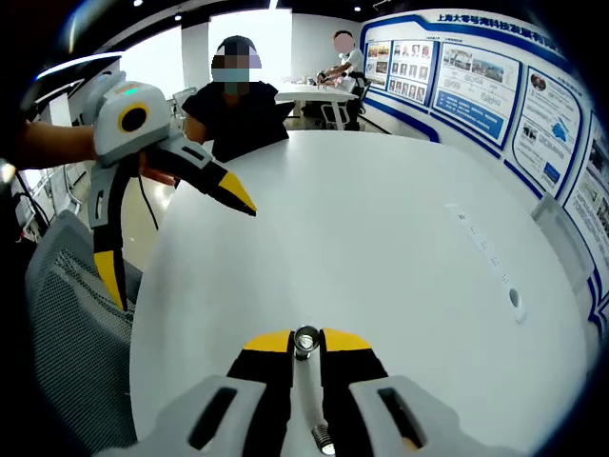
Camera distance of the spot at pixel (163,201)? Looks like 1574 millimeters.
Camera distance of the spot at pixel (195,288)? Looks like 214 millimeters.
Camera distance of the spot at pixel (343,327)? Looks like 195 millimeters.
